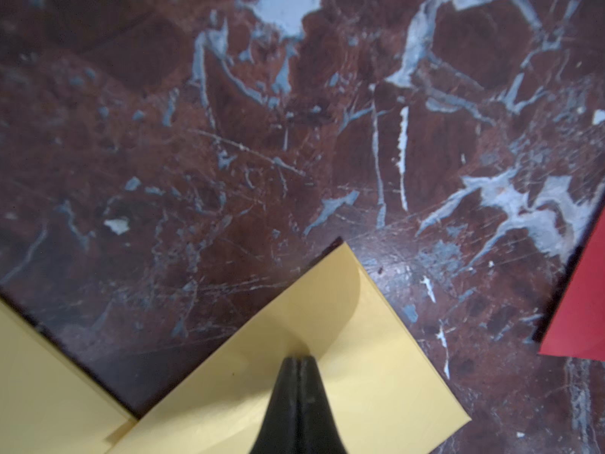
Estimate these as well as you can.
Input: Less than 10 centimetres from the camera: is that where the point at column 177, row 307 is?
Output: yes
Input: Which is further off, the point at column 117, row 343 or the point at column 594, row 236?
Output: the point at column 594, row 236
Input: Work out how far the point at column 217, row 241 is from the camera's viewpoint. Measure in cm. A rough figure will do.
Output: about 8 centimetres
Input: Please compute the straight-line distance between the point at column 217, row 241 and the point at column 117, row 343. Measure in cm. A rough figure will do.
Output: about 5 centimetres
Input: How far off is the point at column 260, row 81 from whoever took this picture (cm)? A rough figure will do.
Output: about 7 centimetres
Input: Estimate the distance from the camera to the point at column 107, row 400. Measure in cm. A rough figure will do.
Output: about 9 centimetres
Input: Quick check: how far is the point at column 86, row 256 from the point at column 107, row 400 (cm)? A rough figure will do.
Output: about 5 centimetres
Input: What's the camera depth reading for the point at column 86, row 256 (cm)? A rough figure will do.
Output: about 8 centimetres
